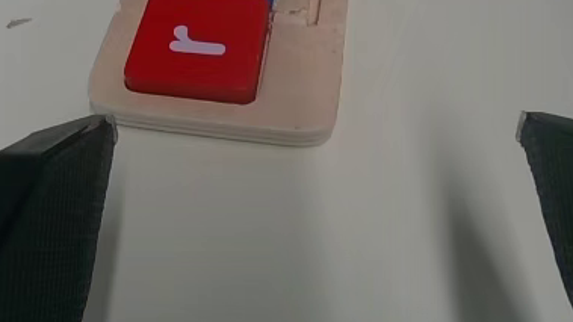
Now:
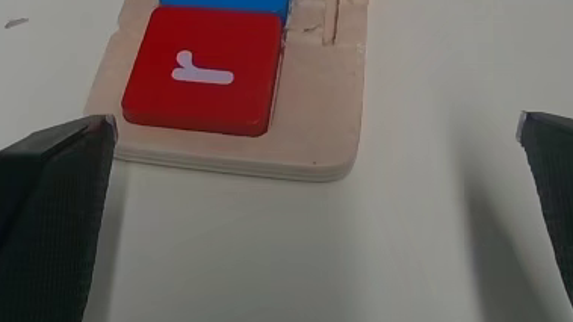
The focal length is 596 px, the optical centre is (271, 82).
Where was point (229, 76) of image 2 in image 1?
[221, 48]
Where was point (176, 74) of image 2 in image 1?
[173, 46]
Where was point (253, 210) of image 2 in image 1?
[243, 170]
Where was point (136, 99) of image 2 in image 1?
[137, 68]
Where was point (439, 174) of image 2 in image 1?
[408, 140]
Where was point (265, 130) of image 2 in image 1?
[253, 99]
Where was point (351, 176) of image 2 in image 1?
[329, 143]
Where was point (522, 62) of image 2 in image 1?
[483, 44]
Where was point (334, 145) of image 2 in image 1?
[316, 113]
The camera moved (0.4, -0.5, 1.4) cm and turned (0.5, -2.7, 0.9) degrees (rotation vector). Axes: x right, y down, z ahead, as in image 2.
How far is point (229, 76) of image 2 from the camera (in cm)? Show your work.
Same point in image 1: (221, 48)
Lens distortion: small
With the camera's turn undone = (221, 48) rotated by (-0.5, 2.7, -0.9) degrees = (249, 54)
Parallax in y = 54 - 76 = -22 px
Pixels from centre = 54 - 82 = -28 px
Depth = (focal length * move down - pixels from centre * move ahead) / parallax = (596 * (-0.5) - (-28) * 1.4) / (-22) = (-298 - (-39.2)) / (-22) = -258.8 / (-22) = 11.8 cm
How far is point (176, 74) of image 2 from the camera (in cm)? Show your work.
Same point in image 1: (173, 46)
Lens distortion: small
With the camera's turn undone = (173, 46) rotated by (-0.5, 2.7, -0.9) degrees = (201, 53)
Parallax in x = 201 - 176 = 25 px
Pixels from centre = 201 - 271 = -70 px
Depth = (focal length * move right - pixels from centre * move ahead) / parallax = (596 * 0.4 - (-70) * 1.4) / 25 = (238.4 - (-98)) / 25 = 336.4 / 25 = 13.5 cm
